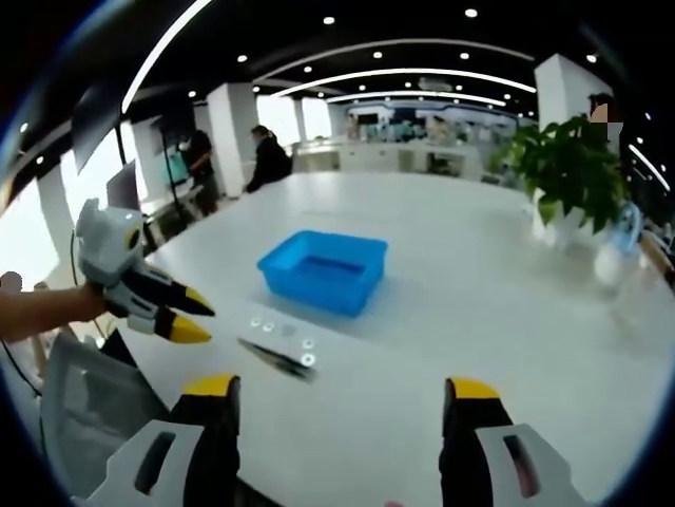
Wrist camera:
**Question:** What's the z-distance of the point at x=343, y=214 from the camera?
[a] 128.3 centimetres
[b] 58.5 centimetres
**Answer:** b

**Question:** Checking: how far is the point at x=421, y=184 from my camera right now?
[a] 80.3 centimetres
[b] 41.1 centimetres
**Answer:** a

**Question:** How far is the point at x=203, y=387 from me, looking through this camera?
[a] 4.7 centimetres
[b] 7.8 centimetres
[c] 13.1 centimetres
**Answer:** b

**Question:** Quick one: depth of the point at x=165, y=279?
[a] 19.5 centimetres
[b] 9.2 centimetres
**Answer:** a

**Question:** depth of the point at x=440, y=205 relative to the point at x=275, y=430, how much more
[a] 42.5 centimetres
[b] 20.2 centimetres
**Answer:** a

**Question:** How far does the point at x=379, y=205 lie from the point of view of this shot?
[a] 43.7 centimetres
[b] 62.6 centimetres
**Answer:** b

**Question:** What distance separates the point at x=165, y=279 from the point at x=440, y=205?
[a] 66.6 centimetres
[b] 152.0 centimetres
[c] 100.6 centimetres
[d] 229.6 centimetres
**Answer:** a

